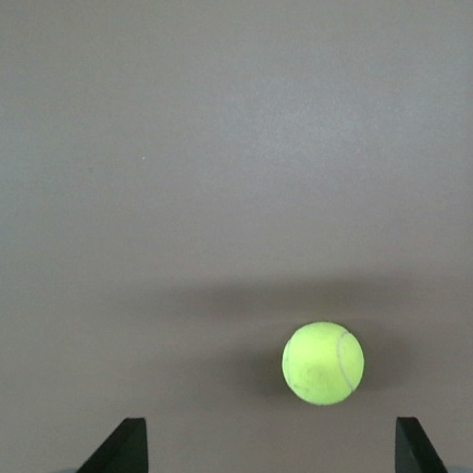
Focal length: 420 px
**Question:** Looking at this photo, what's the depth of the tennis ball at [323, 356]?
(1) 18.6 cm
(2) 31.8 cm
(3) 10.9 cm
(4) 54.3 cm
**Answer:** 2

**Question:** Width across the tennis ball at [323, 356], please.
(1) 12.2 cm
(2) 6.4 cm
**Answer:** 2

